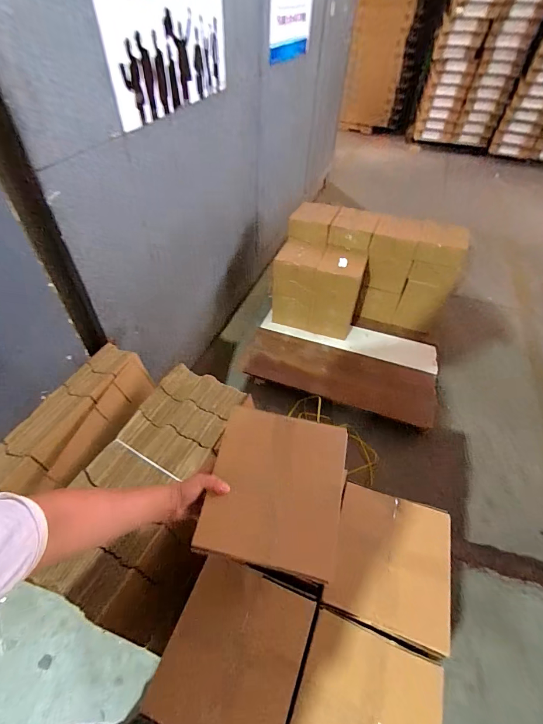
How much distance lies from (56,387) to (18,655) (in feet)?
2.622

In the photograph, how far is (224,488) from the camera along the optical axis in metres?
0.578

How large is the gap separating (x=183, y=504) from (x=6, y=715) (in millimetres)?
966

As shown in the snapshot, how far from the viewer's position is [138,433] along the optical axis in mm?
972

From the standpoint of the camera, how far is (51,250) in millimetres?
924

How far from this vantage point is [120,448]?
93.2 cm

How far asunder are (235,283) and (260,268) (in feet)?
0.706

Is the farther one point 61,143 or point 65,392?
point 65,392

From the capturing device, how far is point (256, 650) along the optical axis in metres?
0.591

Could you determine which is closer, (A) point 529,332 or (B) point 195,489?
(B) point 195,489

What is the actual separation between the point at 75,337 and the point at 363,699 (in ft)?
3.809

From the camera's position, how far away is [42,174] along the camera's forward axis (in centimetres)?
87.7

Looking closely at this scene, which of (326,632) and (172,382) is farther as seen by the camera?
(172,382)

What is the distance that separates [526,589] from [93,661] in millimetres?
1422

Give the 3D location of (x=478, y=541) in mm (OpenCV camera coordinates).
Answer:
(901, 795, 1500)

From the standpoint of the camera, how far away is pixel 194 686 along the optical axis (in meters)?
0.554

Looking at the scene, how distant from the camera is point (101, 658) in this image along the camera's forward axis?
3.059 ft

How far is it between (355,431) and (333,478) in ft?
3.988

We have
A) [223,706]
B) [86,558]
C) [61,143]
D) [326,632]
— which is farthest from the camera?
[61,143]

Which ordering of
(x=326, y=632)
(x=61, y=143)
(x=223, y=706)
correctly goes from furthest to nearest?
(x=61, y=143), (x=326, y=632), (x=223, y=706)

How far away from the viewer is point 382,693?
0.566 meters

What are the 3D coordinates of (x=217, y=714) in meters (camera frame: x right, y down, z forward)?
(-0.091, 0.586, 0.525)

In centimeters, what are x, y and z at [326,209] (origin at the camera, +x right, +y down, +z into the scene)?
(30.2, -86.2, 201.6)
